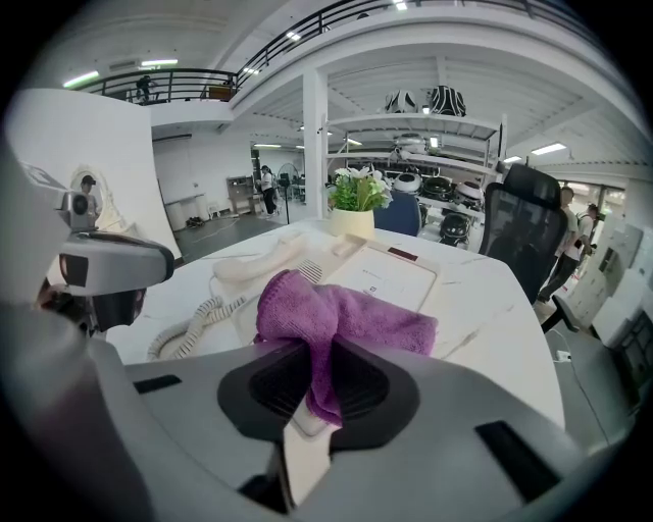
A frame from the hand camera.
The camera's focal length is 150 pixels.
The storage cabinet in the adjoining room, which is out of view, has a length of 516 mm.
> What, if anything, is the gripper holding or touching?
The gripper is holding a purple cloth.
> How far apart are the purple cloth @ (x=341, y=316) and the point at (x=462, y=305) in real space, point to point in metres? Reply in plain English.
The distance of the purple cloth @ (x=341, y=316) from the point at (x=462, y=305) is about 0.227m.
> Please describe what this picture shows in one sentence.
A robotic gripper holds a purple cloth above a pale telephone on a white marbled table, with a potted plant, chairs, shelving and several people in a large indoor space behind it.
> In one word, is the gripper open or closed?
Closed
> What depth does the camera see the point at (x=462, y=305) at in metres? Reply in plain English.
Seen from the camera, the point at (x=462, y=305) lies at a depth of 0.191m.
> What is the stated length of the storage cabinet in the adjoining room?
The stated length of the storage cabinet is 516 mm.
